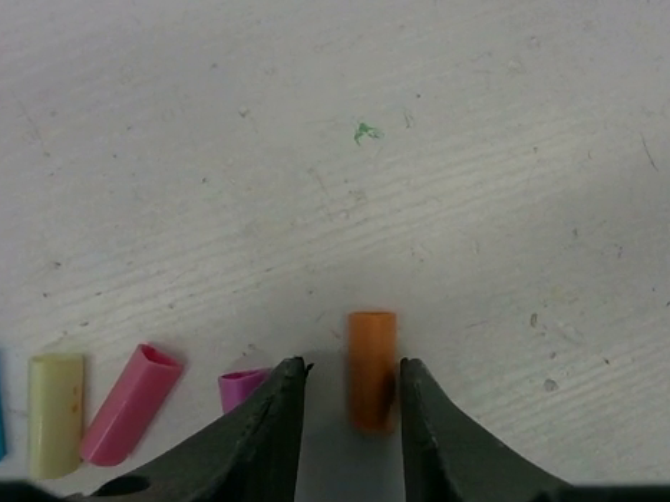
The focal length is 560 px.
Is point (522, 433) at a shallower depth than point (280, 452)?
a. Yes
b. No
Answer: b.
Not the pixel distance, the real one: how far is point (12, 237) from the orange pen cap @ (372, 369)?
a. 2 inches
b. 4 inches
Answer: b.
Looking at this photo, what's the depth of point (253, 56)?
a. 2 inches
b. 6 inches
c. 4 inches
Answer: b.
Depth order question: does point (145, 267) come after point (20, 499) going away from the camera?
a. Yes
b. No
Answer: a.
Give the depth of the orange pen cap @ (372, 369) relative to the camera.
a. 6 inches
b. 3 inches
Answer: a.
distance camera point (662, 241)
a. 13 inches
b. 6 inches
Answer: b.
Depth reading at point (12, 237)?
a. 6 inches
b. 4 inches
Answer: a.
